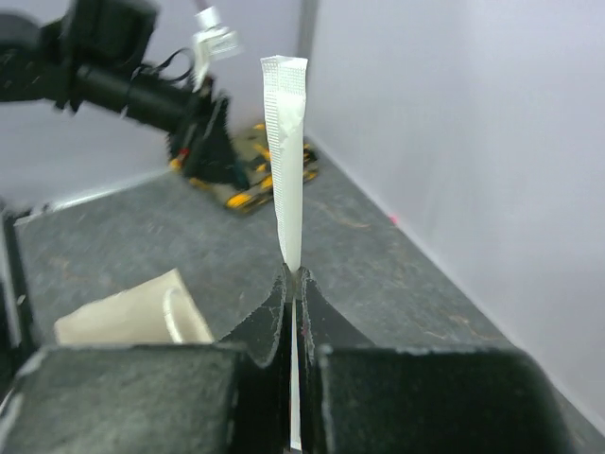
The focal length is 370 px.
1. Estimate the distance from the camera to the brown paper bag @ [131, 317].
38.0 cm
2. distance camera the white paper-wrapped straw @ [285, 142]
11.6 cm
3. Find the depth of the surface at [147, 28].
34.5 cm
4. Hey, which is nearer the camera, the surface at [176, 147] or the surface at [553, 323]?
the surface at [176, 147]
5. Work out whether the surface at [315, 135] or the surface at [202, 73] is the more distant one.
the surface at [315, 135]
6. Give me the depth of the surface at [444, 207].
72.5 cm
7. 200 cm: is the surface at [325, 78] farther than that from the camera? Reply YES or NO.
NO
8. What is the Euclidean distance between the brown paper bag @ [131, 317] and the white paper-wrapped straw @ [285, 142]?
33.7 cm
